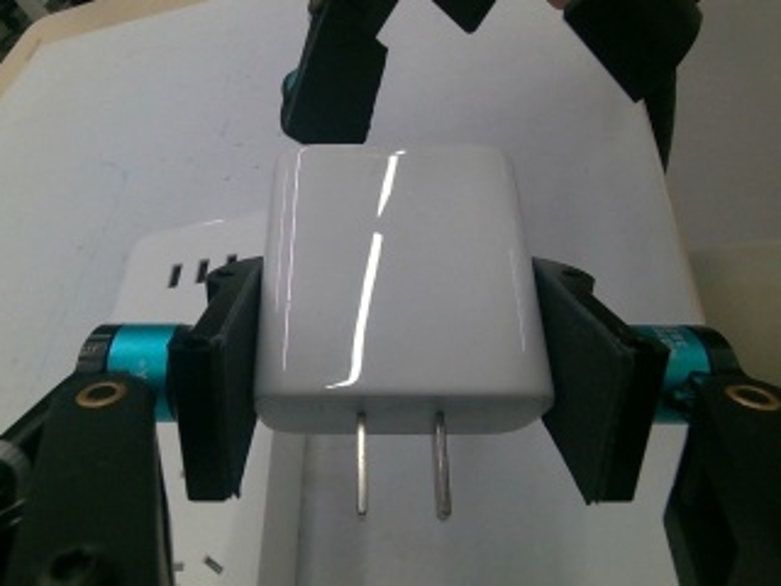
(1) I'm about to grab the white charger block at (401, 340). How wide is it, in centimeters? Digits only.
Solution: 4.2
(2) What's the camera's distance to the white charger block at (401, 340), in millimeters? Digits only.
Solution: 77
